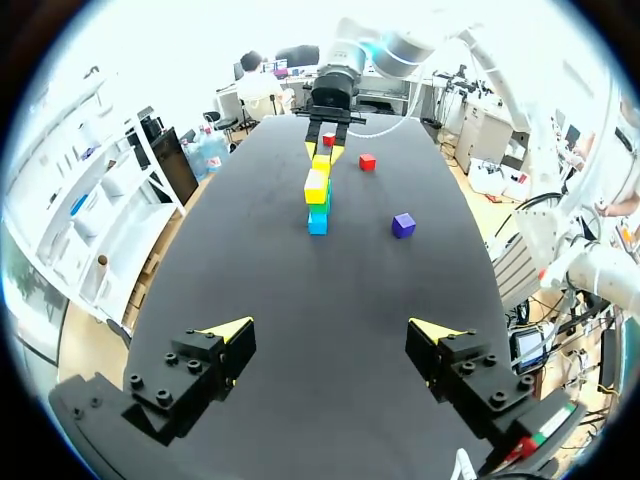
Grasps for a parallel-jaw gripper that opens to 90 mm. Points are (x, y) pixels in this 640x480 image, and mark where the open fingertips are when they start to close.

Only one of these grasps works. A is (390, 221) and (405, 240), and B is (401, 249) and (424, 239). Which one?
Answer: A

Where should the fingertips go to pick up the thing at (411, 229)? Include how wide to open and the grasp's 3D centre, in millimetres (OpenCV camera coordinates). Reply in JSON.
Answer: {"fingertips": [[381, 223], [423, 234]], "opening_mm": 84, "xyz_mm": [134, -29, 372]}

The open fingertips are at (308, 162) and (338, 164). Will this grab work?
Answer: No

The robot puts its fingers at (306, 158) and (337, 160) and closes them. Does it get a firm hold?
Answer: No

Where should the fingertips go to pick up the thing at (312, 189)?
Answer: [[301, 183], [336, 183]]

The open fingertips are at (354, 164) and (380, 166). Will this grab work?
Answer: Yes

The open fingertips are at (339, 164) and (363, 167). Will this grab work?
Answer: No

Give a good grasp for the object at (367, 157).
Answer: [[355, 164], [378, 166]]

